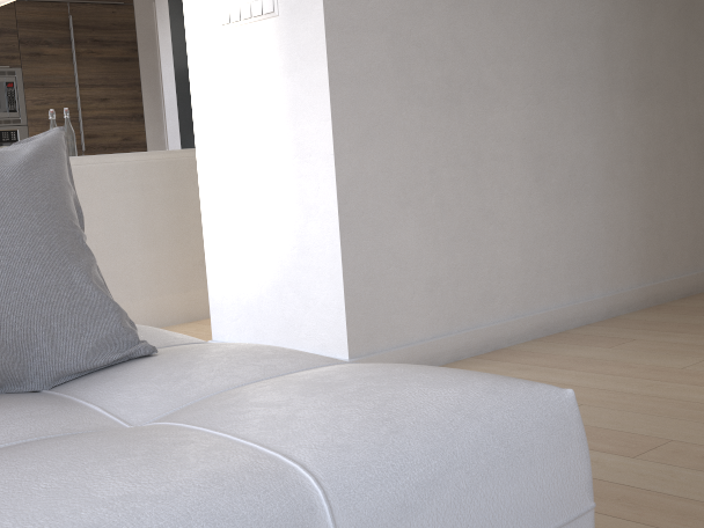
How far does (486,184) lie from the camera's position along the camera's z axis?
3.80 m

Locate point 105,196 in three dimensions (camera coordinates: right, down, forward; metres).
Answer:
(-1.14, -0.31, 4.68)

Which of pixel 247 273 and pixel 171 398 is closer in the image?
pixel 171 398

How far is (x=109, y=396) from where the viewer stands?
5.08 ft

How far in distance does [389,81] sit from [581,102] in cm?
110

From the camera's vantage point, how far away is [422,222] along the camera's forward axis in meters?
3.57

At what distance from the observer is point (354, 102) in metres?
3.33

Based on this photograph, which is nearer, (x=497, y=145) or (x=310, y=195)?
(x=310, y=195)

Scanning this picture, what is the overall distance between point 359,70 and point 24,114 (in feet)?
16.2

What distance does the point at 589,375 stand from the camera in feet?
11.0

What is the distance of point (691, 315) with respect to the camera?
429 centimetres

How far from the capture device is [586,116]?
13.8 feet

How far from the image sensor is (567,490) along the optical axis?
144 centimetres

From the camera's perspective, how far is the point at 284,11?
336 cm

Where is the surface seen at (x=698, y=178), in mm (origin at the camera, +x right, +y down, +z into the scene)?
(1574, -387, 4845)

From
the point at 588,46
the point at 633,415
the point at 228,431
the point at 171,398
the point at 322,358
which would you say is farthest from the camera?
the point at 588,46

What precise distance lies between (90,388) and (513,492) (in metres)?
0.67

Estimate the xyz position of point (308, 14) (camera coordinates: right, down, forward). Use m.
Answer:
(-0.14, -0.79, 3.28)

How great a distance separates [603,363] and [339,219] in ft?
3.35

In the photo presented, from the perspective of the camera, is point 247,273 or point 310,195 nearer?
point 310,195

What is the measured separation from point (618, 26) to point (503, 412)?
3317 mm

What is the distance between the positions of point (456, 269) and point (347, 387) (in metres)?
2.30

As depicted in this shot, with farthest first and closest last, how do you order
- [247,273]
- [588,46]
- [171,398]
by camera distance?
[588,46] > [247,273] > [171,398]
